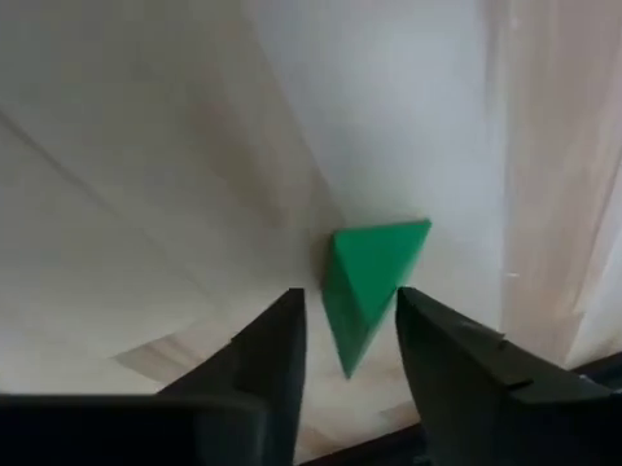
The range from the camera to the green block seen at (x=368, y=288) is 11.3 centimeters.
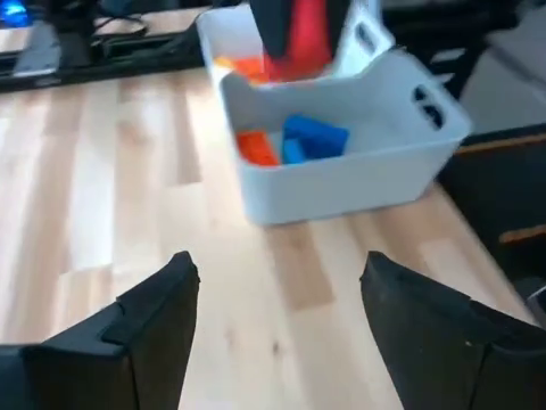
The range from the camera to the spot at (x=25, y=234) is 32.3 centimeters.
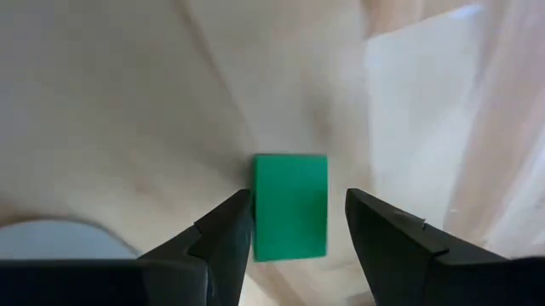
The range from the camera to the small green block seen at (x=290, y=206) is 11.2 centimeters.
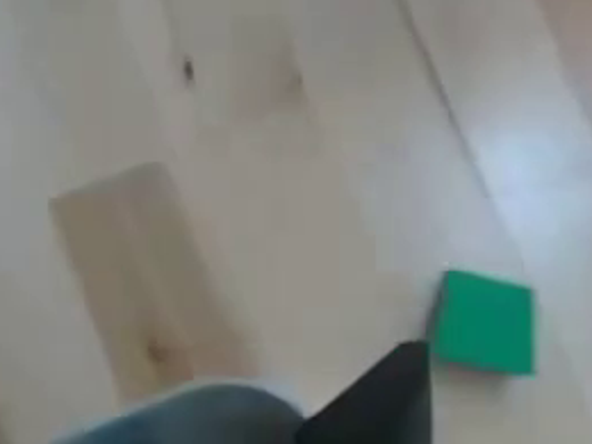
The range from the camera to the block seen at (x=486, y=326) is 22.8 centimeters.
